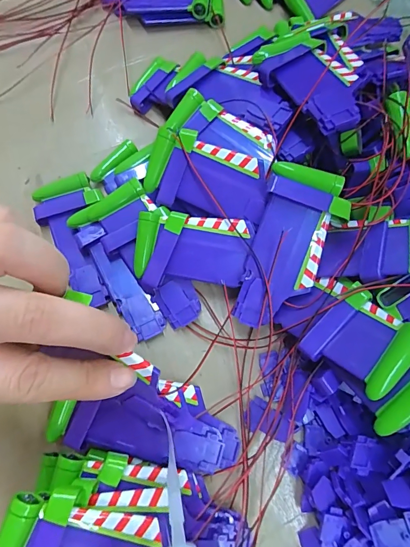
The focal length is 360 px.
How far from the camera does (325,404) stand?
0.196 metres

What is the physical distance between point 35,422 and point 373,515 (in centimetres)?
18.2

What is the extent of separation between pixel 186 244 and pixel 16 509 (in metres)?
0.142

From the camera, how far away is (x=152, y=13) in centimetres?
29.0

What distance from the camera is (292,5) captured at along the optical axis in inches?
11.79

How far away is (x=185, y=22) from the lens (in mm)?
293

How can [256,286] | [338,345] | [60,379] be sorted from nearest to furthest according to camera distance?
[60,379], [338,345], [256,286]

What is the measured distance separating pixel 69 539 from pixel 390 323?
167 millimetres

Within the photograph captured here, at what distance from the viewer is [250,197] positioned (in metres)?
0.205

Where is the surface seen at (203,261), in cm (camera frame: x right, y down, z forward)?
(-0.1, -0.7, 20.8)

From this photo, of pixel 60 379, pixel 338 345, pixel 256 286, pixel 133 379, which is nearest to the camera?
pixel 60 379

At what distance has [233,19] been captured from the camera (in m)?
0.308

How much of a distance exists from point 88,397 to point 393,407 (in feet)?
0.434

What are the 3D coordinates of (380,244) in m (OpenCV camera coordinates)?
(0.092, -0.015, 0.189)

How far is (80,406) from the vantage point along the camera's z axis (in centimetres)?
18.8

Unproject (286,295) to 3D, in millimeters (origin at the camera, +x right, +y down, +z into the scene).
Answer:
(46, 12, 202)

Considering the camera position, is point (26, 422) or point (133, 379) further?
point (26, 422)

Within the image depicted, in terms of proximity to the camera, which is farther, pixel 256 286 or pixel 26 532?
pixel 256 286

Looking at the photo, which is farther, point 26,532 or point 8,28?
point 8,28

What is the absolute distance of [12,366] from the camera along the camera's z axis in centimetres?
12.7

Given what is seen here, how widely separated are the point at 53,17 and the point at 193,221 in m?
0.230

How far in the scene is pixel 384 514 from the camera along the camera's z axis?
0.173 metres

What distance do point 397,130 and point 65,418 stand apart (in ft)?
0.752
